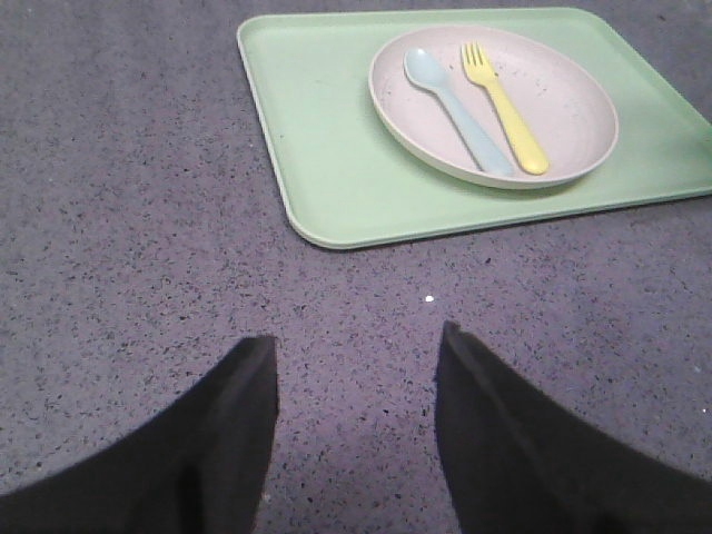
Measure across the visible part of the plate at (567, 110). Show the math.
Real size: about 19.4 cm
Edge pixels: (368, 73), (616, 141)
Size in the image = sqrt((616 - 368)^2 + (141 - 73)^2) = 257 px
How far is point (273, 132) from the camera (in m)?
0.407
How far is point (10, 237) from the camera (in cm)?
32.4
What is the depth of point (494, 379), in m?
0.094
